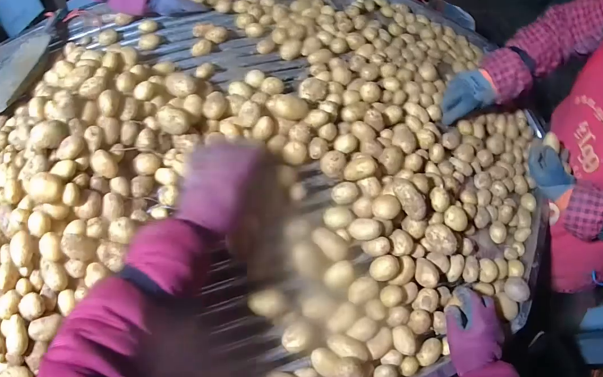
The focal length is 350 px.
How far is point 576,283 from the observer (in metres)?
0.661

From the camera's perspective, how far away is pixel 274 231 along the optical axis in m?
0.528

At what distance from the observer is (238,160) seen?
46.8 cm

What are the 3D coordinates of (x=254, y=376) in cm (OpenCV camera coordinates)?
(-7.1, 26.7, 44.7)

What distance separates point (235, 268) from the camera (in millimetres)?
514

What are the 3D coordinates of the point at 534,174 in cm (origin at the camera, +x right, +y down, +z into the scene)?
(43.1, -3.7, 54.9)

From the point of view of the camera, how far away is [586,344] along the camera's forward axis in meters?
0.720

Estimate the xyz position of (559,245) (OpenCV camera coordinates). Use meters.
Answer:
(0.588, 0.117, 0.633)

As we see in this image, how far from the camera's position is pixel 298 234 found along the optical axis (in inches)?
20.98

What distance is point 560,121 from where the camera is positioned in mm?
639

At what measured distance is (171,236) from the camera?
35.9cm

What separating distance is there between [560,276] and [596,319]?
86.7cm

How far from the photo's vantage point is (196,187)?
0.457 m
